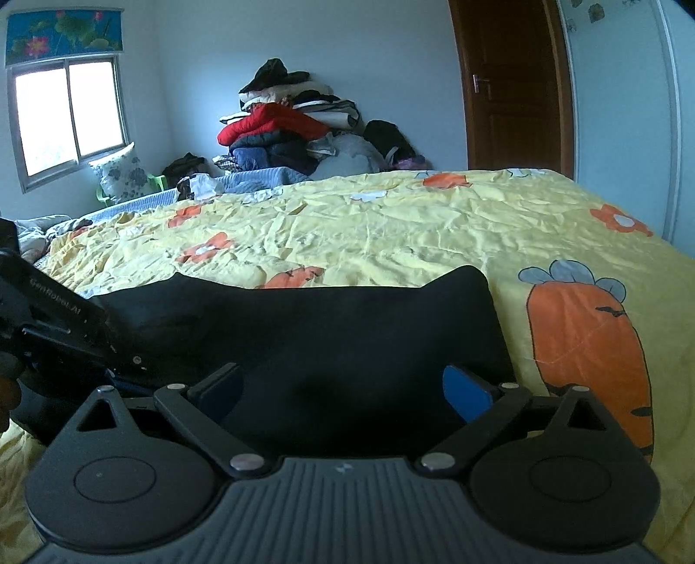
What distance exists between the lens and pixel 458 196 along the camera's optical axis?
1.495ft

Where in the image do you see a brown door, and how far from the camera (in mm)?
(513, 87), 1773 mm

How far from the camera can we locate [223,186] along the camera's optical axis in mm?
1017

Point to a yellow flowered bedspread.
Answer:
(413, 226)

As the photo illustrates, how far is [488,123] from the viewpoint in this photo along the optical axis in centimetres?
197.2

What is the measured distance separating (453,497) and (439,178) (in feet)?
2.020

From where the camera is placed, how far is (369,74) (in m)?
2.035

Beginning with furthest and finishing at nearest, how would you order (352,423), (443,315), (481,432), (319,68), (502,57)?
(319,68) → (502,57) → (443,315) → (352,423) → (481,432)

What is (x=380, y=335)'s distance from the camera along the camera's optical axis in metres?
0.183

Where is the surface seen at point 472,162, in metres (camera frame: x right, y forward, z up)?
(0.969, 2.165, 0.971)

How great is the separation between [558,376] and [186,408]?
183mm

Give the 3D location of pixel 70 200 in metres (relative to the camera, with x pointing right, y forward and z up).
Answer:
(-1.996, 1.681, 0.672)

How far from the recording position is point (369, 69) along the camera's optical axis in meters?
2.016

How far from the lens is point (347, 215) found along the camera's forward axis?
0.454 metres

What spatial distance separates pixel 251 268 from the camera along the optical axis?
351 mm

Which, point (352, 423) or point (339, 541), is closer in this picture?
point (339, 541)

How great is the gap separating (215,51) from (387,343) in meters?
3.096

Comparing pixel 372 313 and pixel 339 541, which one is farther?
pixel 372 313

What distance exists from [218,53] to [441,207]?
2.872 m

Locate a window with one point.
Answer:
[70,117]
